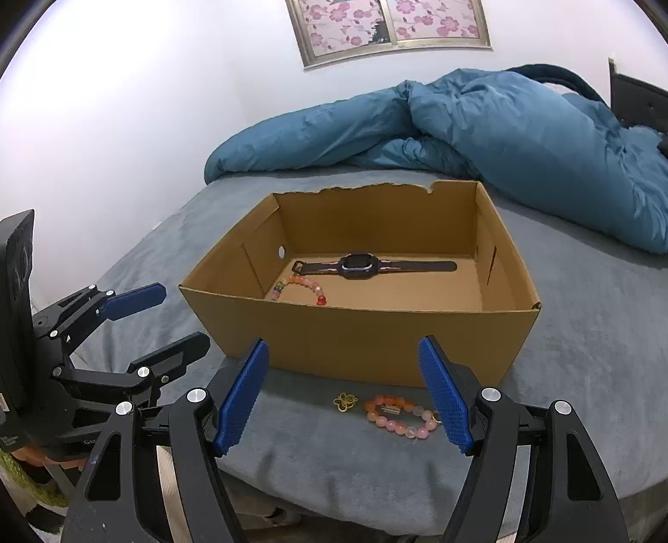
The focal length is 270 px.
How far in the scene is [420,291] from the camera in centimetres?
31.4

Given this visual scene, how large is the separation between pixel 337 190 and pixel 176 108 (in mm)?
1799

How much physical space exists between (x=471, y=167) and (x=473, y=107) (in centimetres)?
17.6

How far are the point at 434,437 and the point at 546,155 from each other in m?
0.431

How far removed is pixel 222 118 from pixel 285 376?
2.176 meters

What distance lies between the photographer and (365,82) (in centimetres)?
154.2

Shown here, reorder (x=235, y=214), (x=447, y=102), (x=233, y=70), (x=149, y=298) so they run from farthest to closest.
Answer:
1. (x=233, y=70)
2. (x=235, y=214)
3. (x=447, y=102)
4. (x=149, y=298)

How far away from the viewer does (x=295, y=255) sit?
428 millimetres

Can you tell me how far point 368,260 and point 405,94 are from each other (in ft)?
1.741

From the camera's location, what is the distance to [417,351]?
0.181m

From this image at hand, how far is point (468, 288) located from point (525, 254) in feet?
0.432

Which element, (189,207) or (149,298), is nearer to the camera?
(149,298)

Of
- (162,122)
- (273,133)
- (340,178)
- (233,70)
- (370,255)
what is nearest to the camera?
(370,255)

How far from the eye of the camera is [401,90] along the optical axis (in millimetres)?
584

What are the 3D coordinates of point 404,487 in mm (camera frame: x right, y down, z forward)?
(51, 165, 149)

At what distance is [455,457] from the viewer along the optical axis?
0.156 meters

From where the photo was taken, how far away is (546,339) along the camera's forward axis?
214 millimetres

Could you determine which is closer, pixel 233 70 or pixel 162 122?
pixel 162 122

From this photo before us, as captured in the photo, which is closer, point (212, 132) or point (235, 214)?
point (235, 214)

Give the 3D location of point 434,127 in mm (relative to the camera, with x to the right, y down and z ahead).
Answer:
(218, -320, 496)

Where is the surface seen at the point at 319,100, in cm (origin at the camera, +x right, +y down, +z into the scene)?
(-12.2, -130.2, 172.8)

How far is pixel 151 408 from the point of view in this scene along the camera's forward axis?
7.3 centimetres

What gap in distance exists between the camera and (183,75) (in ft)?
4.255
